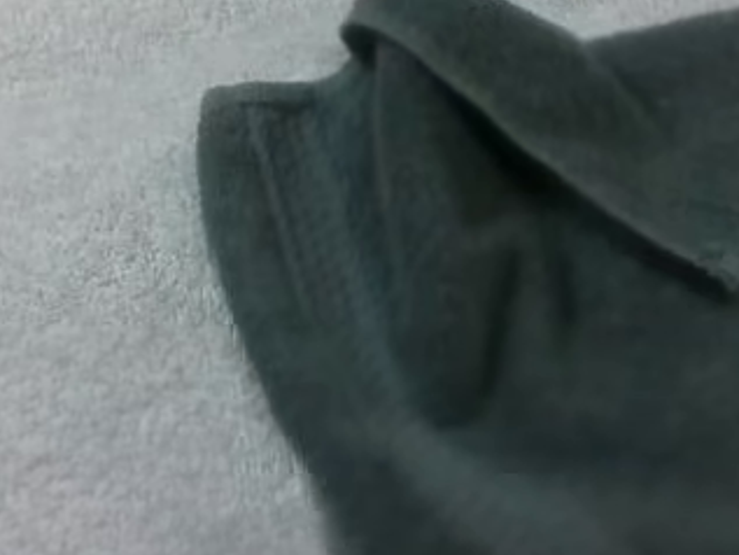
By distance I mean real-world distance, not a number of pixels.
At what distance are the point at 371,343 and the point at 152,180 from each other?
0.067 metres

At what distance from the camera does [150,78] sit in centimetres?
33.9

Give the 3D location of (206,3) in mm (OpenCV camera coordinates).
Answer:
(-38, -64, 341)

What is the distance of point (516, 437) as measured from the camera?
29.4 cm

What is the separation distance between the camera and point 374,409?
0.304 m

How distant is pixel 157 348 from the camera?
1.063 ft

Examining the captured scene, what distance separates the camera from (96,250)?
332 millimetres

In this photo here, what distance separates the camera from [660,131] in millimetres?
311

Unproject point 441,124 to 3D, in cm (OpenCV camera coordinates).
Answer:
(1.6, -3.4, 31.5)

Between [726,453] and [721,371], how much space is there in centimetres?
1.8

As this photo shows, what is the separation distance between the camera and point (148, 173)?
33.4 centimetres

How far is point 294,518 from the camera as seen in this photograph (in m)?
0.309

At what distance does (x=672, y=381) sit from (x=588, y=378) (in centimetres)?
1.8

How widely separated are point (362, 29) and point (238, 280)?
0.065m

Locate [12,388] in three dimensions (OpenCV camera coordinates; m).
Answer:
(-0.080, 0.025, 0.327)

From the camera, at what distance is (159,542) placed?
313mm

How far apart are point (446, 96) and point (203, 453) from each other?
96 mm

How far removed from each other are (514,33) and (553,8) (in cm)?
1.4
